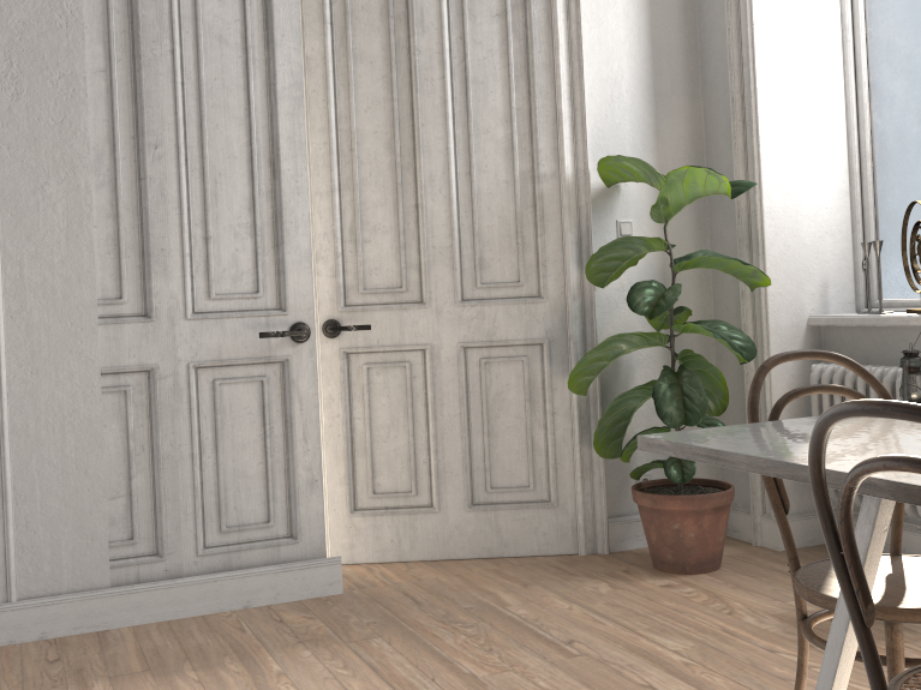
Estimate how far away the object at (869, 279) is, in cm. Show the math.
Endpoints: (873, 240), (871, 311)
True size ≈ 28.8 cm
Size in the image = √((873 - 871)² + (311 - 240)²) = 71 px
Focal length ≈ 1060 px
Distance from the camera = focal length · true size / size in the image = 1060 · 28.8 / 71 = 430.0 cm
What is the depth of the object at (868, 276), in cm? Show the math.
Endpoints: (873, 239), (872, 310)
True size ≈ 27.8 cm
Size in the image = √((873 - 872)² + (310 - 239)²) = 71 px
Distance from the camera = focal length · true size / size in the image = 1060 · 27.8 / 71 = 415.0 cm
